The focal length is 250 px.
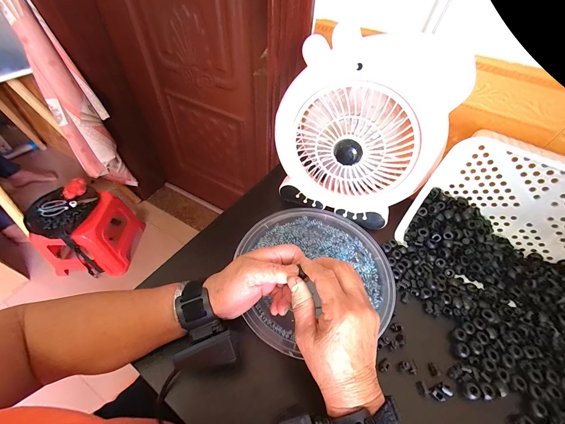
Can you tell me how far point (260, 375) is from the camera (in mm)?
341

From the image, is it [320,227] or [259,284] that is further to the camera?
[320,227]

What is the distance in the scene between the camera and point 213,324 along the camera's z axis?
0.923 ft

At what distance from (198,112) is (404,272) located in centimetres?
100.1

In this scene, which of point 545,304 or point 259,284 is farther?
point 545,304

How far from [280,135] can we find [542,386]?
47.9 centimetres

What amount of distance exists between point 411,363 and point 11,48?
1.443m

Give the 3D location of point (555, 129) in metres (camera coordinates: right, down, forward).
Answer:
(0.374, -0.113, 0.341)

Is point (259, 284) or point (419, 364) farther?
point (419, 364)

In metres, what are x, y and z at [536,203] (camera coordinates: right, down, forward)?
(0.391, -0.013, 0.383)

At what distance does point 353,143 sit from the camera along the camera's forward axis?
0.355 meters

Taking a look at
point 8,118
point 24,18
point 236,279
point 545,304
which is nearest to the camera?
point 236,279

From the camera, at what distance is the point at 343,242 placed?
42.0 centimetres

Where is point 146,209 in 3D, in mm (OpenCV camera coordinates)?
(-789, -12, 1442)

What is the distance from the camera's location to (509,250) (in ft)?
1.399

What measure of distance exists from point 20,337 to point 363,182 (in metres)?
0.455

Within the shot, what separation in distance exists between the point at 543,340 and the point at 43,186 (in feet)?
7.394

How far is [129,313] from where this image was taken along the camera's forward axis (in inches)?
10.59

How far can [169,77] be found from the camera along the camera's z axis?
3.089 ft

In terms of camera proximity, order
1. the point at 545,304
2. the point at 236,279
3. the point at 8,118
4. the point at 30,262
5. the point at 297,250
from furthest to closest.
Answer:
the point at 8,118
the point at 30,262
the point at 545,304
the point at 297,250
the point at 236,279

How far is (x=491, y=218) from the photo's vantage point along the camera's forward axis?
427mm

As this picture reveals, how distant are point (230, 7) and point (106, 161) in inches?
33.96

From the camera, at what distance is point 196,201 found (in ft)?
4.794
